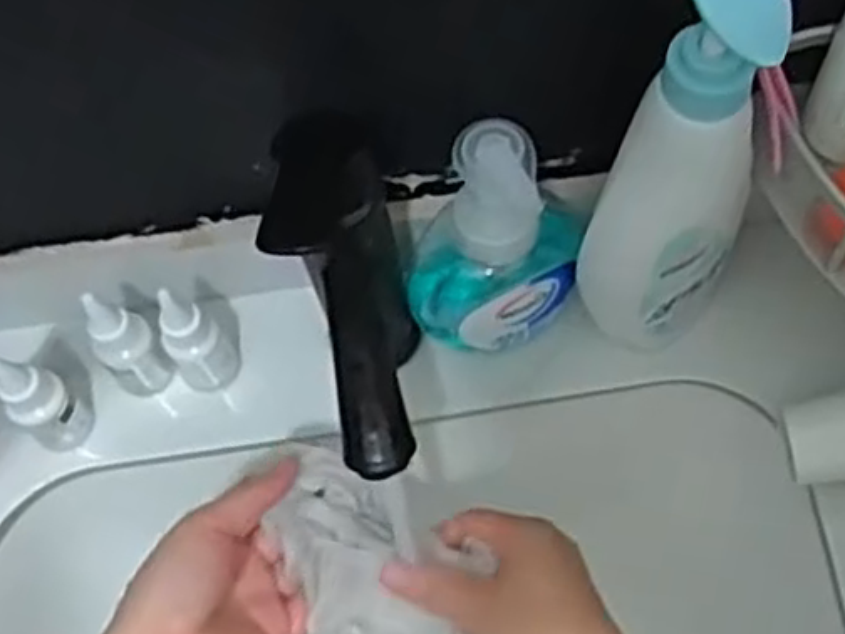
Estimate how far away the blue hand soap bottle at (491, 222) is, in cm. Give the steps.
Opposite edges: (493, 118), (493, 352)
Actual size ≈ 11.4 cm
Size in pixels = 352 - 118 = 234 px
Focal length ≈ 1090 px
Depth = focal length · actual size / size in pixels = 1090 · 11.4 / 234 = 53.1 cm
